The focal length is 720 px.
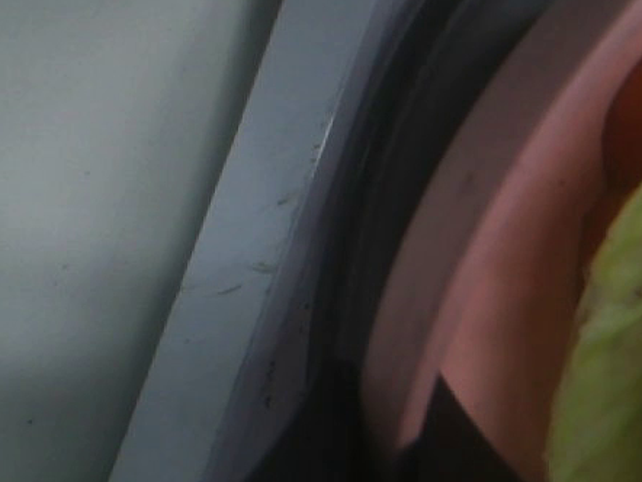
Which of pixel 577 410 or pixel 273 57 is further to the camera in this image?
pixel 273 57

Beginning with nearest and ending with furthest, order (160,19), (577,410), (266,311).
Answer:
(577,410), (266,311), (160,19)

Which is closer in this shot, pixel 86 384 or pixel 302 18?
pixel 302 18

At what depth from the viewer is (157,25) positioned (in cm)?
17.9

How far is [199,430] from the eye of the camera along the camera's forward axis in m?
0.156

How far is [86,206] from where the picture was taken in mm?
177

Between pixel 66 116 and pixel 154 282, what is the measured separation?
47 millimetres

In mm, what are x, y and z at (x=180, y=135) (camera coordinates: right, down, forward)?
(-36, -27, 188)

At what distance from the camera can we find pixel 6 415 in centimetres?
17.2

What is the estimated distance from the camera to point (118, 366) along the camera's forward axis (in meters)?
0.188

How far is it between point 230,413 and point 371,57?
0.263ft

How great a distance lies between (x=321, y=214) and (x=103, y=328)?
6.6 cm

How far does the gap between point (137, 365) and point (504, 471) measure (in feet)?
0.421

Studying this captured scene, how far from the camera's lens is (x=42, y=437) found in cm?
17.9

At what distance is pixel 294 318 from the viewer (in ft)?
0.525

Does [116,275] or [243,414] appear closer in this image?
[243,414]

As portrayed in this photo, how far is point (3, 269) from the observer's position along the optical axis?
16.8 cm

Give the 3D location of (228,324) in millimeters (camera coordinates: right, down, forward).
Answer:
(-20, 18, 157)

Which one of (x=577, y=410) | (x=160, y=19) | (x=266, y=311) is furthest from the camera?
(x=160, y=19)

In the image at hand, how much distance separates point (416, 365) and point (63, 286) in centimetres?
11.1

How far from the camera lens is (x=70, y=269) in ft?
0.579

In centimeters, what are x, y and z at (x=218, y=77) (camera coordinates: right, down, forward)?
(-2.7, -4.3, 19.1)

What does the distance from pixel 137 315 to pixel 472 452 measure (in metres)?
0.121
